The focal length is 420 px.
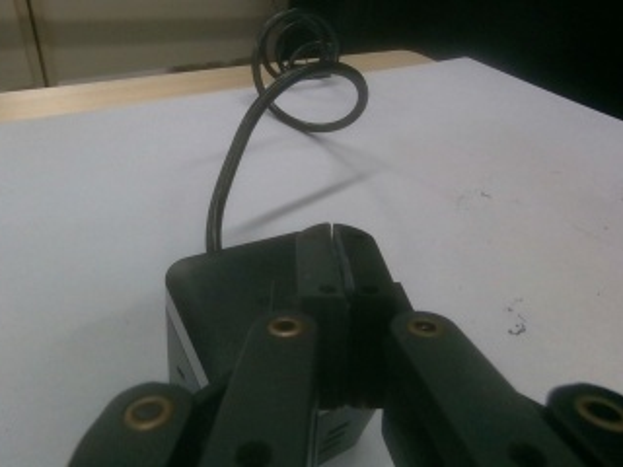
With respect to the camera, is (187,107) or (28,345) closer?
(28,345)

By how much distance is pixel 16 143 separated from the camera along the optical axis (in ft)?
0.870

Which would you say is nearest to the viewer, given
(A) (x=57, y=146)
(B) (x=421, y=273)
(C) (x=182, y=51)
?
(B) (x=421, y=273)

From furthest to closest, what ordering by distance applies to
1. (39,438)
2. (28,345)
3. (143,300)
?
(143,300), (28,345), (39,438)

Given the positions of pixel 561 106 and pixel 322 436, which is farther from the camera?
pixel 561 106

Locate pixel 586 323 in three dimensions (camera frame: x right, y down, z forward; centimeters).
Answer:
(14.8, 4.9, 23.4)

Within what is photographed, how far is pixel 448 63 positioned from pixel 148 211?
0.485 meters

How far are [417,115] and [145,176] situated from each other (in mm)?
269

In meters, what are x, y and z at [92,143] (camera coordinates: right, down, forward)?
(-0.150, -0.062, 0.280)

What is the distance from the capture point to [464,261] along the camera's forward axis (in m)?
0.256

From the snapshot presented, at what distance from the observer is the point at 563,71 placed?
2.647 ft

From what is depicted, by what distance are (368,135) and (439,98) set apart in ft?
0.483

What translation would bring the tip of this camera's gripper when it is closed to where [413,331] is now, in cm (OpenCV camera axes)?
(1.4, 0.9, -4.1)

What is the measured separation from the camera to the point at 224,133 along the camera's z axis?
32.1 cm

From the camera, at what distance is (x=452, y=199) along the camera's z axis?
308 mm

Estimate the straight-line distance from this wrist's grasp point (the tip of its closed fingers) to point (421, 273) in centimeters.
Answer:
14.0

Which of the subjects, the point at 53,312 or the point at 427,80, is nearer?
the point at 53,312

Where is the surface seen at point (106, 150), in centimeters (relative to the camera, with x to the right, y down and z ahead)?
(-13.8, -5.6, 27.7)

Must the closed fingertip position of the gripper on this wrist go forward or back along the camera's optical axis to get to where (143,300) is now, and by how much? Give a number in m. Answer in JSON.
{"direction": "forward", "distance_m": 0.076}

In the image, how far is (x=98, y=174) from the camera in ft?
0.839

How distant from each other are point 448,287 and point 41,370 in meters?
0.197

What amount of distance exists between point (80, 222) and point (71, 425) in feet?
0.372

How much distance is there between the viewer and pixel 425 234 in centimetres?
26.9

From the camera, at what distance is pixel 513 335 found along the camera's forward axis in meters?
0.217

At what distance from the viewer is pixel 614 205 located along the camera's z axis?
0.346 m

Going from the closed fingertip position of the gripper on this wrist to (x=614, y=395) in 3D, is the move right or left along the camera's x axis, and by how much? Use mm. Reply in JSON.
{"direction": "right", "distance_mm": 39}

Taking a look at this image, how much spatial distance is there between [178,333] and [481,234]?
0.219 metres
